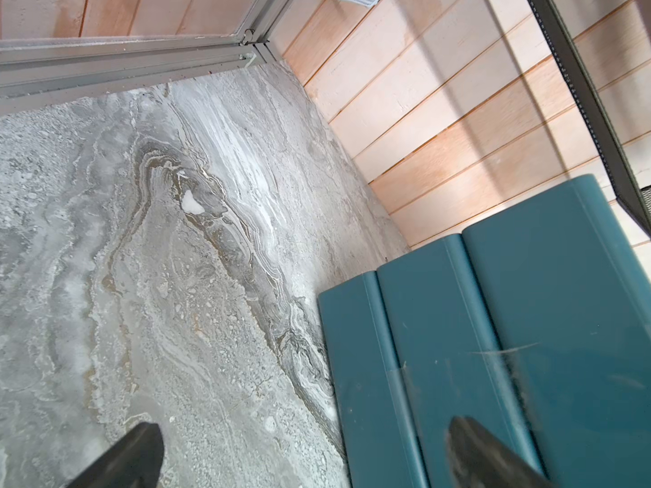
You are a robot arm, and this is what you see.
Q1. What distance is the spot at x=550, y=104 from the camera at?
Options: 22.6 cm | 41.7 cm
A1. 41.7 cm

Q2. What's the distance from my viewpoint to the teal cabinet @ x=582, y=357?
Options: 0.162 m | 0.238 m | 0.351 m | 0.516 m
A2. 0.162 m

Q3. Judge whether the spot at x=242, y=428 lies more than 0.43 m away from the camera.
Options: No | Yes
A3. No

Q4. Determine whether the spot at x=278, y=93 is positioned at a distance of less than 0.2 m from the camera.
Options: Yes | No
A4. No

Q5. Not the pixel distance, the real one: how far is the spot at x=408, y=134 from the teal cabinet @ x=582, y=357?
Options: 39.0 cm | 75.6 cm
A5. 39.0 cm

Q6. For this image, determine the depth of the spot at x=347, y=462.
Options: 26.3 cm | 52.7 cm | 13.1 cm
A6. 26.3 cm

